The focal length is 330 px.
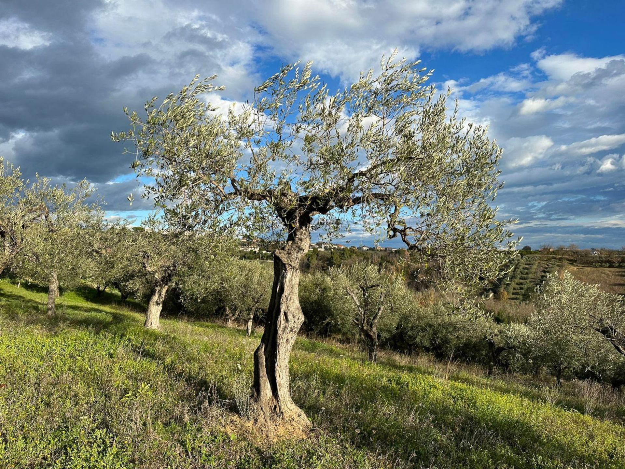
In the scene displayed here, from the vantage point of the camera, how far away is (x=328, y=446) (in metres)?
7.50

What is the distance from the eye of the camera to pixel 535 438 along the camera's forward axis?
9836 mm

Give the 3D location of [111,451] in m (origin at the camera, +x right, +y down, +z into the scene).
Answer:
(-3.85, 4.14, 6.38)

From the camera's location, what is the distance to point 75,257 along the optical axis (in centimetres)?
2838

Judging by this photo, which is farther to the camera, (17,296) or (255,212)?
(17,296)

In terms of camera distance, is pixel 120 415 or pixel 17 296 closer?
pixel 120 415

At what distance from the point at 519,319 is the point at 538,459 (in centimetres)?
5173

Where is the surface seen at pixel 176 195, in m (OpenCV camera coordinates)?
(-3.54, -1.00, 8.66)

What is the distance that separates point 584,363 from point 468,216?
31175 mm

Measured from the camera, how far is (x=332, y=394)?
11250mm

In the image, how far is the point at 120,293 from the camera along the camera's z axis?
197 ft

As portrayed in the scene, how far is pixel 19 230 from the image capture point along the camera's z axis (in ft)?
59.7

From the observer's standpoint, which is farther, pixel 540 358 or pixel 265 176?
pixel 540 358

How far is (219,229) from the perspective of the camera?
8.88 m

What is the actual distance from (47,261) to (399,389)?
24.6m

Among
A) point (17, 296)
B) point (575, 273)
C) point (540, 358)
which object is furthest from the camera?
point (575, 273)

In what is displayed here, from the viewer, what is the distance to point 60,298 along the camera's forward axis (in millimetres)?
46469

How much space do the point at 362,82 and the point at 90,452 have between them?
32.8 feet

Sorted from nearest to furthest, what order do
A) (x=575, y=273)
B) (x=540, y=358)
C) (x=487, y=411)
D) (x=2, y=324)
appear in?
(x=487, y=411) → (x=2, y=324) → (x=540, y=358) → (x=575, y=273)

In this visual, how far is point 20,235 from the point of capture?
1802 cm

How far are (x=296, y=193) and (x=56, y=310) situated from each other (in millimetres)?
31439

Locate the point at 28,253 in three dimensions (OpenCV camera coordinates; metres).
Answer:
(-17.59, 1.18, 20.66)

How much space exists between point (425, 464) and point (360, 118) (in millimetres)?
8276
